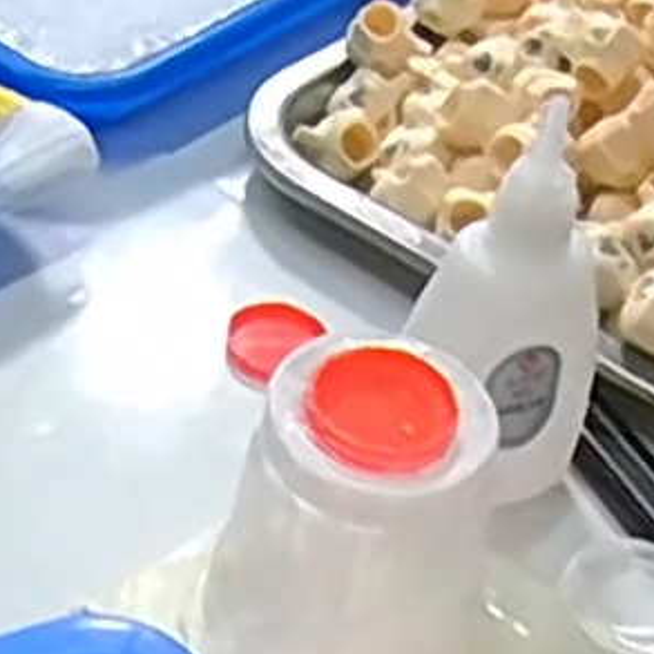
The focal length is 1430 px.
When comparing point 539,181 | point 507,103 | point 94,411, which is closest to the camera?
point 539,181

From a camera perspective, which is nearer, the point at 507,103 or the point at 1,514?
the point at 1,514

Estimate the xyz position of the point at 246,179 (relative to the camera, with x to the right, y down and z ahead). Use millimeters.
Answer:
(-23, -43, 414)

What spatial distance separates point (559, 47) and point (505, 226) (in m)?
0.14

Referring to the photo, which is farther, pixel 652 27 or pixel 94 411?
pixel 652 27

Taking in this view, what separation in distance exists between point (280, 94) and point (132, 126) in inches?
1.74

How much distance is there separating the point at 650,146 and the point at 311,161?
0.300ft

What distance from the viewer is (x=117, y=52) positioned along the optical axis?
0.44 m

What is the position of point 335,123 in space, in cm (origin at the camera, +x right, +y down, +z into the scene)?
(0.3, -5.8, 40.7)

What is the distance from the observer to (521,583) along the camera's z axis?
0.30m

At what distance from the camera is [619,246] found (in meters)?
0.36

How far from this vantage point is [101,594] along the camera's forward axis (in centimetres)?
28.8

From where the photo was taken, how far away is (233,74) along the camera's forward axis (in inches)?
16.76

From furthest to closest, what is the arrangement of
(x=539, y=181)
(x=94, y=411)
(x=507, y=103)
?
(x=507, y=103), (x=94, y=411), (x=539, y=181)

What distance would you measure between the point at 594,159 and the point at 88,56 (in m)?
0.16

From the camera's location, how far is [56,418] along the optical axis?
33.2cm

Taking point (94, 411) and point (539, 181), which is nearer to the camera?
point (539, 181)

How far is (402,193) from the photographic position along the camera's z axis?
0.39 metres

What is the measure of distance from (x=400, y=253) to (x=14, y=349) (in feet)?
0.33

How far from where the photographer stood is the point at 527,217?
0.29 meters

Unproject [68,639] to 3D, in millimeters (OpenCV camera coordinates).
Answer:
(-46, 55, 256)

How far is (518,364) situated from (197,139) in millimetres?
155

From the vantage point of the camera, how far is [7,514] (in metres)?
0.31
